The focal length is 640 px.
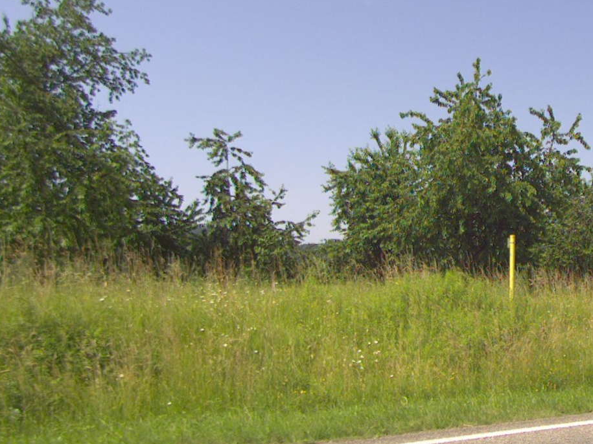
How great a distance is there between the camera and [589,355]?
32.2 ft

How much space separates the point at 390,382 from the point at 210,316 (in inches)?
114

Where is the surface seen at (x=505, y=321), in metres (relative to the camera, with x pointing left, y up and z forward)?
(-3.79, -1.73, 11.09)

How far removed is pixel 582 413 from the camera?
6617mm

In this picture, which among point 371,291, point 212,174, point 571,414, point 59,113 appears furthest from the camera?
point 212,174

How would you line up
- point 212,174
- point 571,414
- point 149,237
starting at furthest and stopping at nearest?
point 149,237 > point 212,174 > point 571,414

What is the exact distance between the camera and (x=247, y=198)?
1040 inches

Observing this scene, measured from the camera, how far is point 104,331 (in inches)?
342

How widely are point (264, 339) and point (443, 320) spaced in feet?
9.61

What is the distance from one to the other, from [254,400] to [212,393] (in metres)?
0.53

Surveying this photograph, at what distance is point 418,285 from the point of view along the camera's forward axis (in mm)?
11278

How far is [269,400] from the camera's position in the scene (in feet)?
26.2

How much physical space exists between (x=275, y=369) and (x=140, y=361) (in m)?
1.67

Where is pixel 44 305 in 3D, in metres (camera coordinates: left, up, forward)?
(3.15, -1.05, 8.80)

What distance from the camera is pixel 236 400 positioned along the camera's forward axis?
797 cm

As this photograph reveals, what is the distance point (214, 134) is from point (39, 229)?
11.6m

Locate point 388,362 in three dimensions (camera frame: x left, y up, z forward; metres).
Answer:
(-1.30, -1.93, 8.92)

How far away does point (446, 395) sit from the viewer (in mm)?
7219

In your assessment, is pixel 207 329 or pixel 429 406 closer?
pixel 429 406

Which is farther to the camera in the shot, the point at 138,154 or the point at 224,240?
the point at 138,154

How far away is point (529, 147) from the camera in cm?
2170

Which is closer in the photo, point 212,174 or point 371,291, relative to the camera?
point 371,291

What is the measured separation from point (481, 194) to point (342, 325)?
35.2 ft
